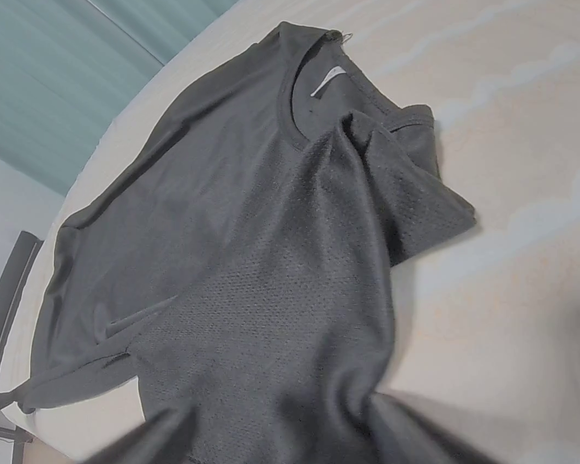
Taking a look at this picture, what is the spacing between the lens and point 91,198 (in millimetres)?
588

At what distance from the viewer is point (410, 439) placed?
7.0 cm

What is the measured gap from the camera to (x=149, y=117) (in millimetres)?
602

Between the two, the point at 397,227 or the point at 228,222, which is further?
the point at 228,222

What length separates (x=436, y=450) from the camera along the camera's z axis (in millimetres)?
63

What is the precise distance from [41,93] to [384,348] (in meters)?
2.322

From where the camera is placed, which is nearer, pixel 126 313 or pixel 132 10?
pixel 126 313

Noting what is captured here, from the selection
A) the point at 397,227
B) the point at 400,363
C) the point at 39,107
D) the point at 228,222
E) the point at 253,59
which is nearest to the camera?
the point at 400,363

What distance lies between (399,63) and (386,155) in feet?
0.364

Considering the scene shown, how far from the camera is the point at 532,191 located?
0.297 feet

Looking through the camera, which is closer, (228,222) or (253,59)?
(228,222)

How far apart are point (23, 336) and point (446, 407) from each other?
0.851 metres

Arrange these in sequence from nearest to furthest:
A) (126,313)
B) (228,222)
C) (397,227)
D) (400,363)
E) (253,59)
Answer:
1. (400,363)
2. (397,227)
3. (228,222)
4. (126,313)
5. (253,59)

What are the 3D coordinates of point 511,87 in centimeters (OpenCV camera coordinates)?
(11.4, -7.6, 11.7)

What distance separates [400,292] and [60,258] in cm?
58.3

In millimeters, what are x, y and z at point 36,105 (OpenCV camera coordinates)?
(-1713, -916, 1438)

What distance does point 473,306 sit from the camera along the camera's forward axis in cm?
8.6

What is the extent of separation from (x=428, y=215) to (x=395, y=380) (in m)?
0.062

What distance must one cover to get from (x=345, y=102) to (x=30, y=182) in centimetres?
290.4

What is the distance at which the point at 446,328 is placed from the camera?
0.287 ft

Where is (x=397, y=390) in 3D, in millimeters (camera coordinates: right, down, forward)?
(38, 53, 86)

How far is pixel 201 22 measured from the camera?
4.317ft

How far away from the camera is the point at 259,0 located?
65.0 centimetres
